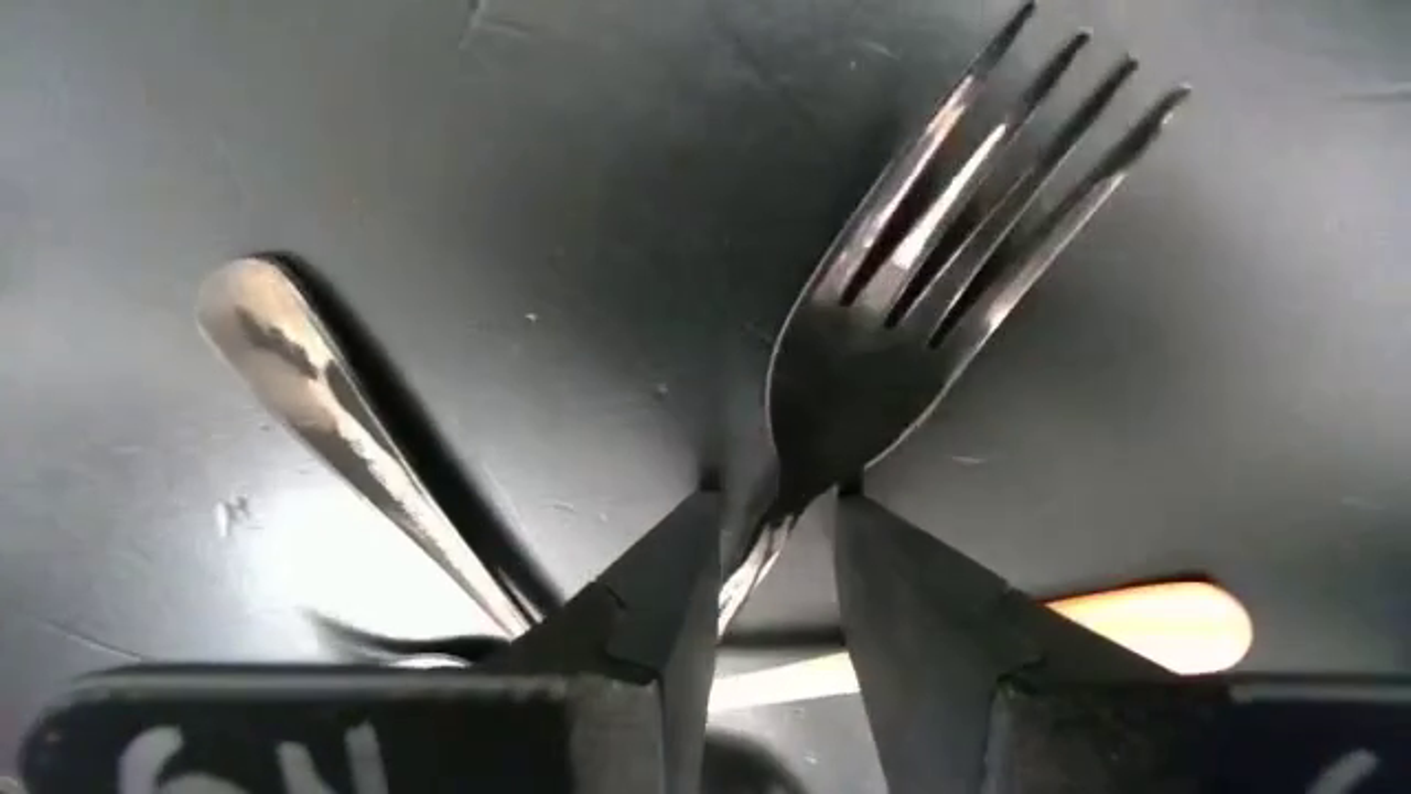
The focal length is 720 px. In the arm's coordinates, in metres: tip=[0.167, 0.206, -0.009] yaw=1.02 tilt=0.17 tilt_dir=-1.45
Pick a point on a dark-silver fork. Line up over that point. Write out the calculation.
Dark-silver fork: pixel (927, 263)
Spot straight below the gripper: (783, 522)
Gap right in the picture ≈ 0.015 m
Gap up in the picture ≈ 0.042 m
Picture right, in the arm's axes = (cos(yaw), sin(yaw)) = (cos(1.02), sin(1.02)) = (0.523, 0.852)
Picture up, in the arm's axes = (-sin(yaw), cos(yaw)) = (-0.852, 0.523)
Move = gap right × picture right + gap up × picture up = 0.015 × (0.523, 0.852) + 0.042 × (-0.852, 0.523) = (-0.028, 0.035) m
Target = tip + move = (0.167, 0.206) + (-0.028, 0.035) = (0.139, 0.241) m
Distance to move = √((-0.028)² + 0.035²) = 0.045 m
Lined up before moving (within 0.02 m)? 0.045 ≥ 0.02, so no
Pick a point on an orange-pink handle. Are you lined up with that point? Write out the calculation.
Orange-pink handle: pixel (1147, 629)
Spot straight below the gripper: (783, 522)
Gap right in the picture ≈ 0.053 m
Gap up in the picture ≈ -0.011 m
Picture right, in the arm's axes = (cos(yaw), sin(yaw)) = (cos(1.02), sin(1.02)) = (0.523, 0.852)
Picture up, in the arm's axes = (-sin(yaw), cos(yaw)) = (-0.852, 0.523)
Move = gap right × picture right + gap up × picture up = 0.053 × (0.523, 0.852) + (-0.011) × (-0.852, 0.523) = (0.037, 0.039) m
Target = tip + move = (0.167, 0.206) + (0.037, 0.039) = (0.204, 0.245) m
Distance to move = √(0.037² + 0.039²) = 0.054 m
Lined up (within 0.02 m)? 0.054 ≥ 0.02, so no
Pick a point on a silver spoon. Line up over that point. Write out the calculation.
Silver spoon: pixel (331, 409)
Spot straight below the gripper: (783, 522)
Gap right in the picture ≈ -0.069 m
Gap up in the picture ≈ 0.016 m
Picture right, in the arm's axes = (cos(yaw), sin(yaw)) = (cos(1.02), sin(1.02)) = (0.523, 0.852)
Picture up, in the arm's axes = (-sin(yaw), cos(yaw)) = (-0.852, 0.523)
Move = gap right × picture right + gap up × picture up = -0.069 × (0.523, 0.852) + 0.016 × (-0.852, 0.523) = (-0.050, -0.050) m
Target = tip + move = (0.167, 0.206) + (-0.050, -0.050) = (0.117, 0.156) m
Distance to move = √((-0.050)² + (-0.050)²) = 0.071 m
Lined up before moving (within 0.02 m)? 0.071 ≥ 0.02, so no
